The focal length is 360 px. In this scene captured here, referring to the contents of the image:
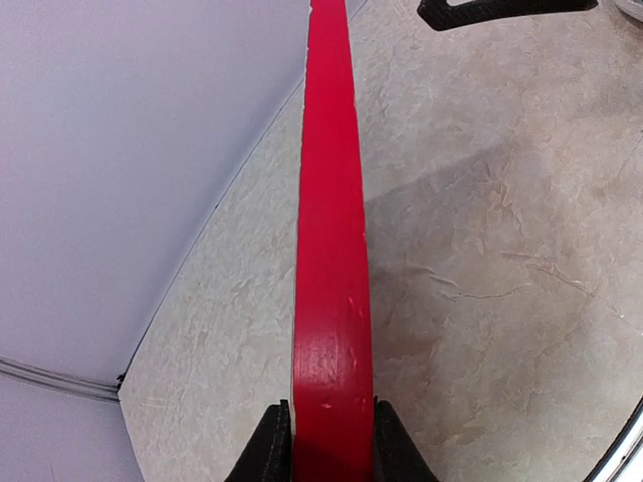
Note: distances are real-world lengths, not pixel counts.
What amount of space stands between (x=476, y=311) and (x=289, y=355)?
23.2 cm

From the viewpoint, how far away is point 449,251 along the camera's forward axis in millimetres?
346

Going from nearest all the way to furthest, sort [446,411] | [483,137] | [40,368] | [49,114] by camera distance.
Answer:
[446,411] < [483,137] < [49,114] < [40,368]

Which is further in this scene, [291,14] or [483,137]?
[291,14]

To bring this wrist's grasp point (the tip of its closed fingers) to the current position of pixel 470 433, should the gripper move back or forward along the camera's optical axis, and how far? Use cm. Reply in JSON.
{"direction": "forward", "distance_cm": 16.7}

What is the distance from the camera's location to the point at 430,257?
358mm

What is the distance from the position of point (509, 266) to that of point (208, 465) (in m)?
0.481

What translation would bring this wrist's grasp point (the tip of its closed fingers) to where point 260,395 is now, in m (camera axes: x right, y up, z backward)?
(-0.082, -0.149, -0.334)

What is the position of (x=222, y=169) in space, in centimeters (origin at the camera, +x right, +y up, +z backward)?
(-20.2, 14.7, -69.1)

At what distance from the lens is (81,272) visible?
593 millimetres

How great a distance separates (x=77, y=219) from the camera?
55.3cm

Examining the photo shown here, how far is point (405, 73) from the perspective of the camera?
0.492 m

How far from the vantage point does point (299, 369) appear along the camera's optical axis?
0.263 ft

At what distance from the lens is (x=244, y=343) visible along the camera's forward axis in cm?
48.2

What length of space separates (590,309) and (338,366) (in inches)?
10.73

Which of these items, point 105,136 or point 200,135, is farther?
point 200,135

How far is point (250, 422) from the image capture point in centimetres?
41.9

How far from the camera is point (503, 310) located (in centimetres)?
28.8

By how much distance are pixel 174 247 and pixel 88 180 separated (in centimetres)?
23.0

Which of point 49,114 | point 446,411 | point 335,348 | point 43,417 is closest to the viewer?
point 335,348

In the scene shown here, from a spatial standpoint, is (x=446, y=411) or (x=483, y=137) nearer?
(x=446, y=411)

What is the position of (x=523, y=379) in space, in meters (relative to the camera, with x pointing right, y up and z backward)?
(0.171, -0.117, -0.253)

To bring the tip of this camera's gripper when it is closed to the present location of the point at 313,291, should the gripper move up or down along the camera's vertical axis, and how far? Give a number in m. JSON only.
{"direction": "up", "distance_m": 0.038}

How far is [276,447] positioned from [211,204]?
0.687 m

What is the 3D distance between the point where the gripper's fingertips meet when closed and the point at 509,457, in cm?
24.4

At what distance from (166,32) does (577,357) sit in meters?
0.729

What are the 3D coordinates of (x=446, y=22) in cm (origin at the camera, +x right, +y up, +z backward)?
(5.8, 10.2, -13.7)
